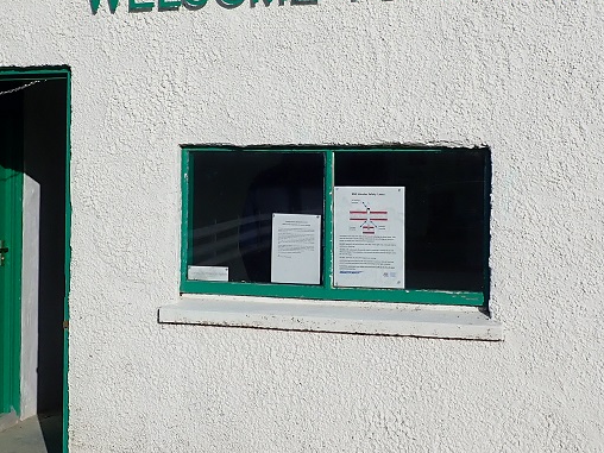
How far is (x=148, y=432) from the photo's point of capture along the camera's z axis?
4.79m

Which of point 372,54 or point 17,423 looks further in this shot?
point 17,423

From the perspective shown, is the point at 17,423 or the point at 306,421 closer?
the point at 306,421

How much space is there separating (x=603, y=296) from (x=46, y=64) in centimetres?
323

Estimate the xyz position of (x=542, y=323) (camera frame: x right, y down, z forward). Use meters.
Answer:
(1.17, 0.47, 4.38)

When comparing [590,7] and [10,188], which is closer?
[590,7]

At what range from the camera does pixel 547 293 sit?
4.37 m

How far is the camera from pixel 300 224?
477cm

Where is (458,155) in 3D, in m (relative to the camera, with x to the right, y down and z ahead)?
(0.80, -0.37, 4.54)

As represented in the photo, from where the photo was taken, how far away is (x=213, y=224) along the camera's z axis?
4.87 metres

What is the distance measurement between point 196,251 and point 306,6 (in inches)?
58.4

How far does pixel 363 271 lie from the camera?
469cm

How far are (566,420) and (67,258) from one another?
109 inches

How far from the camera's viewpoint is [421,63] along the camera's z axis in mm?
4416

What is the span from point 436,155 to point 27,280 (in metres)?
3.66

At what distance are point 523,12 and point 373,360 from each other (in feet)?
6.24

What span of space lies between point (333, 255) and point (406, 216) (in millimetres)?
437

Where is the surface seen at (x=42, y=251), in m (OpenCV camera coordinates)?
(-2.08, 0.20, 6.79)

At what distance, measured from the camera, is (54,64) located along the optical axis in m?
4.86

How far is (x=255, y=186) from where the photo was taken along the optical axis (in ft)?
15.8

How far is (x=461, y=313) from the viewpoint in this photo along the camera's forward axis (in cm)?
457
